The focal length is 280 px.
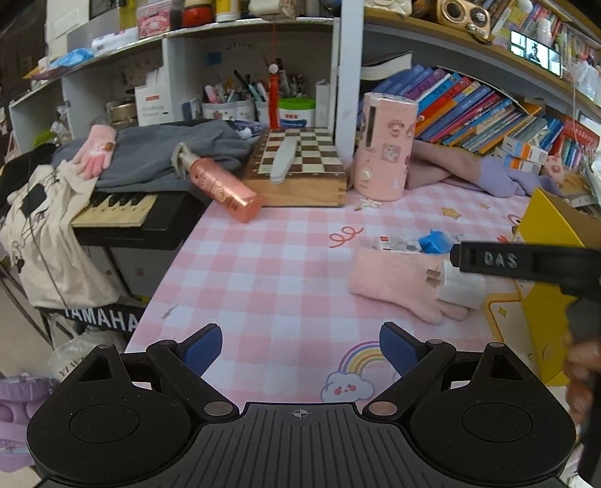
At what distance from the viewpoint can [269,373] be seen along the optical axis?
8.36 inches

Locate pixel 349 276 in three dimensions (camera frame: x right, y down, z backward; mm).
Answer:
(50, 18, -300)

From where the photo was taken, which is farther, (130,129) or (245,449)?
(130,129)

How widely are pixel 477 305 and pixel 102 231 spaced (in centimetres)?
51.3

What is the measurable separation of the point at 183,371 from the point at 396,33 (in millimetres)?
711

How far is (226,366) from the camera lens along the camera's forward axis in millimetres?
215

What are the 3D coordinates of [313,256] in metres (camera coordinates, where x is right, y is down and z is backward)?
(0.012, -0.003, -0.323)

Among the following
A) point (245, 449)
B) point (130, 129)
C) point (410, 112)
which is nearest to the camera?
point (245, 449)

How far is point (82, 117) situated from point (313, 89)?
734mm

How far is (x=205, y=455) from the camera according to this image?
44 millimetres

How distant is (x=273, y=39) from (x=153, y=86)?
35.2 centimetres

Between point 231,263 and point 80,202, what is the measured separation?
334mm

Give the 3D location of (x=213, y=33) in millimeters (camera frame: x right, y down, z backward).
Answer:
(-233, -587, -530)

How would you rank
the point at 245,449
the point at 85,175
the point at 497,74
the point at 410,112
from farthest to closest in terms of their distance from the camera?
1. the point at 497,74
2. the point at 85,175
3. the point at 410,112
4. the point at 245,449

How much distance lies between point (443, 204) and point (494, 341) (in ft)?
0.912

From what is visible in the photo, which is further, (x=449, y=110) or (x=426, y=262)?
(x=449, y=110)

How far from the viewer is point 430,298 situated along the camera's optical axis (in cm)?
25.8

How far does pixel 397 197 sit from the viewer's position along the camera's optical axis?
429 mm

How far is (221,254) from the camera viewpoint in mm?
321

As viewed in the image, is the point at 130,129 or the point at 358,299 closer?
the point at 358,299

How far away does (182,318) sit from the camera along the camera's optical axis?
248 mm

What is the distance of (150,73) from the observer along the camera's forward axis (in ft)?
1.880

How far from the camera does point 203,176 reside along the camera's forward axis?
35.1 centimetres
